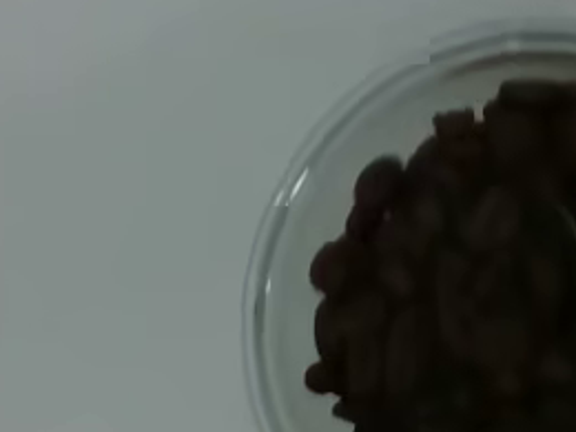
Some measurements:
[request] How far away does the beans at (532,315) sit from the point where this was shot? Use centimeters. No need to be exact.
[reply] 21
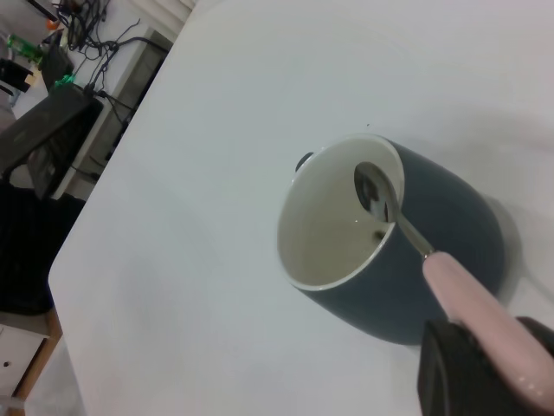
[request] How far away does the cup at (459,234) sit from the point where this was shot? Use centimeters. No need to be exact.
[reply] 23
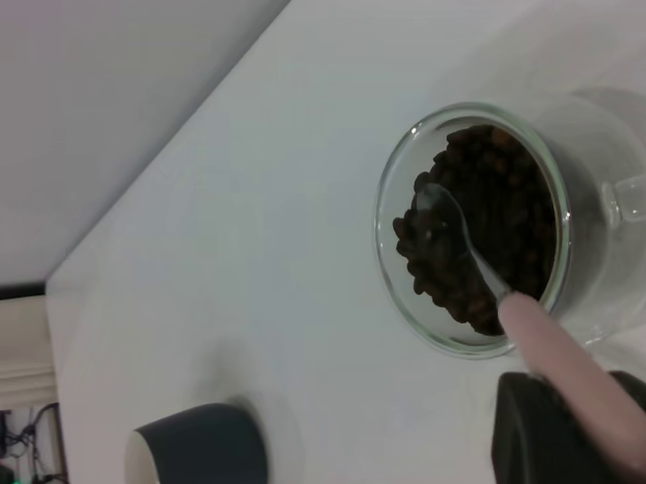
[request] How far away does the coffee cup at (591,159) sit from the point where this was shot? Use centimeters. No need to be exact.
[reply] 26
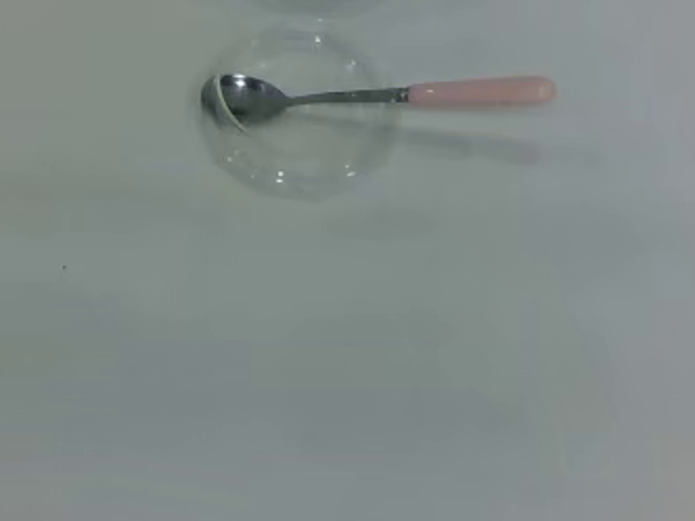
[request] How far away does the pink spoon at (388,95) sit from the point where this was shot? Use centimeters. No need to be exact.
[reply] 56
